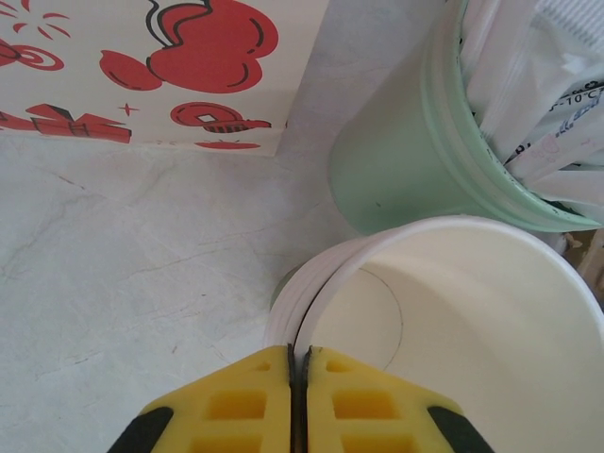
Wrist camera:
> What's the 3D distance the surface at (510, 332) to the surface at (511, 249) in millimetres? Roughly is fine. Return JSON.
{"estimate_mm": 37}
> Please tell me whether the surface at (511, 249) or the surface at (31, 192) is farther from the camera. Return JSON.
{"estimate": "surface at (31, 192)"}
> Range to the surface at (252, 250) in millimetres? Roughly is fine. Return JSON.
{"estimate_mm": 255}
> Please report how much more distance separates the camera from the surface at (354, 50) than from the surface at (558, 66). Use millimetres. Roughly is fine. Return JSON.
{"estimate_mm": 211}
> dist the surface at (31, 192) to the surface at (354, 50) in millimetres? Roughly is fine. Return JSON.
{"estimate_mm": 245}
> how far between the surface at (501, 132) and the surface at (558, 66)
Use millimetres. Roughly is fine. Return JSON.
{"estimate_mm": 41}
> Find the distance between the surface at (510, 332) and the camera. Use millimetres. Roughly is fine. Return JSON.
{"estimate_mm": 122}
